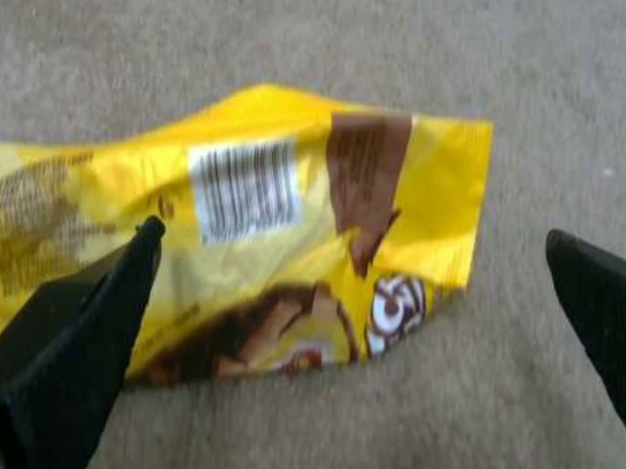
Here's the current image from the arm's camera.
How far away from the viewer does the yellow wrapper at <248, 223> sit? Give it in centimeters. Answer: 14.0 centimeters
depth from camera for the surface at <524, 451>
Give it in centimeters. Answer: 15.6 centimeters
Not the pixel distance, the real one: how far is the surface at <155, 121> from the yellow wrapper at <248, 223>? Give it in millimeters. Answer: 87 millimeters
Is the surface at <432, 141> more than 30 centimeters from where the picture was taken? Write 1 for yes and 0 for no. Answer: 0
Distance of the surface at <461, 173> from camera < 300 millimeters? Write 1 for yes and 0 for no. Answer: 1
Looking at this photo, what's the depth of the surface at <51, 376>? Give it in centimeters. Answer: 7.6 centimeters
